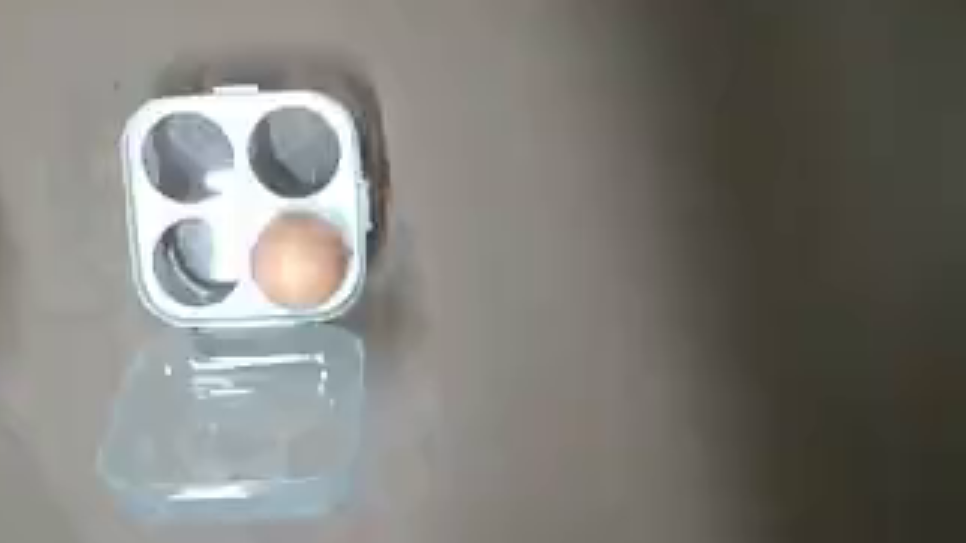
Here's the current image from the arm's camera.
How far should the jaws open to grab the brown egg @ 301,256? Answer: 4.1 centimeters
